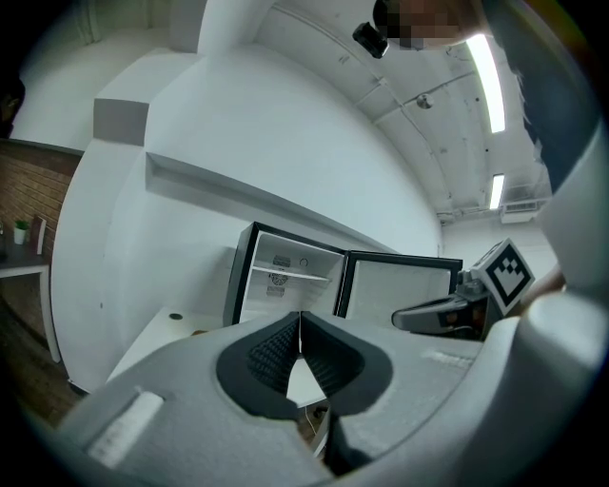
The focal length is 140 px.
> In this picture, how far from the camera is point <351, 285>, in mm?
541 mm.
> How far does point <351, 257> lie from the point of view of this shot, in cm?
57.2 cm.
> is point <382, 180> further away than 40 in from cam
Yes.
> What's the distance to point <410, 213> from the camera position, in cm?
184.8 cm.
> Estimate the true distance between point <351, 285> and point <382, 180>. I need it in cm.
141.0 cm.
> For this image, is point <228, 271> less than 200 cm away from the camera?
Yes.
